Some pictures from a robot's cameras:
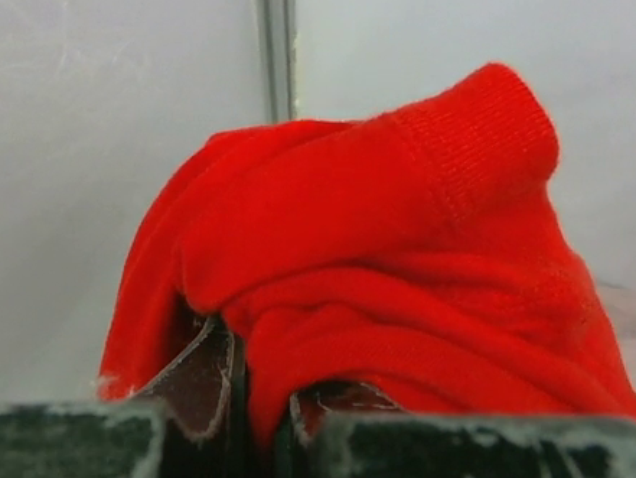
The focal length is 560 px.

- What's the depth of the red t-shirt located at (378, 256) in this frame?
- 10.2 cm.
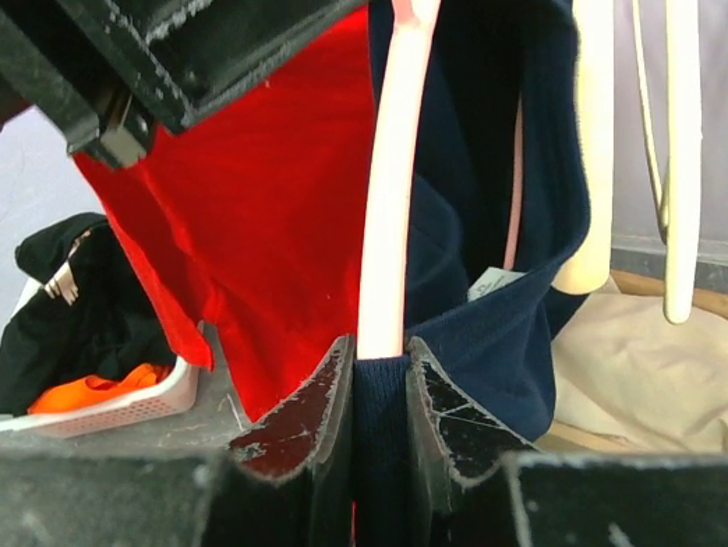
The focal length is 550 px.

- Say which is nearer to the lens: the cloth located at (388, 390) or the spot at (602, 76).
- The cloth located at (388, 390).
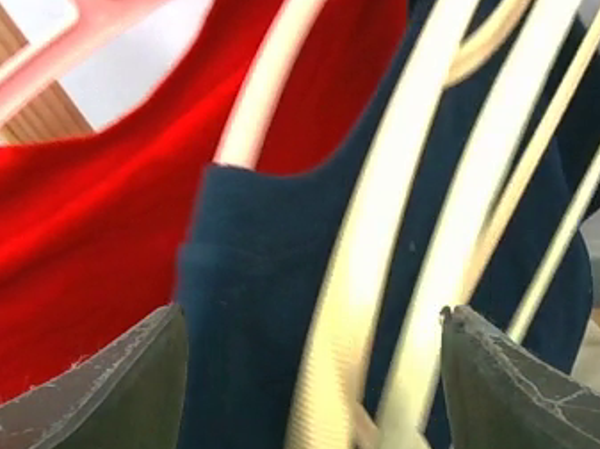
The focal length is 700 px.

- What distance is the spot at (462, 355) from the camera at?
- 12.5 cm.
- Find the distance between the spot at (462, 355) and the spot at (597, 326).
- 52.7 cm.
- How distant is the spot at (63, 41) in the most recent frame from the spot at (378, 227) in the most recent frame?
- 19.4 cm.
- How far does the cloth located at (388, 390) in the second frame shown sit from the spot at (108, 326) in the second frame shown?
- 61.6 cm.
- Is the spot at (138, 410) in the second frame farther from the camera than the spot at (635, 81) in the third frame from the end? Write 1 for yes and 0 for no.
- 1
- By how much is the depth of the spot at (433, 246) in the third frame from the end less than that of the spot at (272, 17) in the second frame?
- 4.9 cm.
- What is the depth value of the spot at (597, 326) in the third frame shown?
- 59.4 cm.
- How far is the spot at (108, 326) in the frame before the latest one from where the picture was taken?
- 65.0 cm.
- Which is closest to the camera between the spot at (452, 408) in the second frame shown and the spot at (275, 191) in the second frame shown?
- The spot at (452, 408) in the second frame shown.
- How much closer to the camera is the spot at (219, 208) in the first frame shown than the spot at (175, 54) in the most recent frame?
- 50.6 cm.
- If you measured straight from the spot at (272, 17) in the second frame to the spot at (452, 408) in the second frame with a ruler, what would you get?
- 11.6 cm.
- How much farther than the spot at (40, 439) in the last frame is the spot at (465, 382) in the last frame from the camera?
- 4.3 cm.
